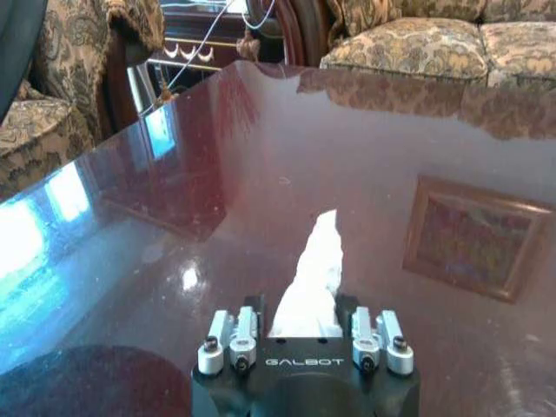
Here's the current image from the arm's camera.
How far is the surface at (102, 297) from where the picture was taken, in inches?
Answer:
Roughly 9.5 in.
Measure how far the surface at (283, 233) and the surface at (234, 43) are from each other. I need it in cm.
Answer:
Roughly 112.8 cm.
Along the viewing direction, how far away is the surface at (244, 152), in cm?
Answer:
Roughly 40.3 cm.
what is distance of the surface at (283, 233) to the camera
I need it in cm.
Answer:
Roughly 28.6 cm.
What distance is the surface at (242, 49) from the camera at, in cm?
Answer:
Roughly 114.9 cm.
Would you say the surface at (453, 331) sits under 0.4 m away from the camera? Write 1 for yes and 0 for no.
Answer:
1
